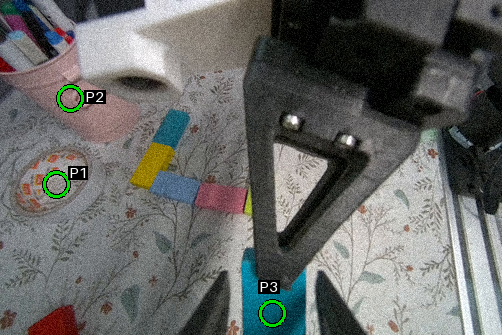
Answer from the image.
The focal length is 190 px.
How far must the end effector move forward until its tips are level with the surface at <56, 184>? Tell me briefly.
Something like 166mm.
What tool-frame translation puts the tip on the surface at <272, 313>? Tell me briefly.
1mm to the right, 8mm down and 10mm back from the fingertips.
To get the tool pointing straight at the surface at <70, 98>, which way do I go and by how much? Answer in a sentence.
Move 232mm to the left and 59mm up to align with the surface at <70, 98>.
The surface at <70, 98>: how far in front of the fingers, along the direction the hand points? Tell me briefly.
Around 172mm to go.
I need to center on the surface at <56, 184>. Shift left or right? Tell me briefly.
The surface at <56, 184>? left.
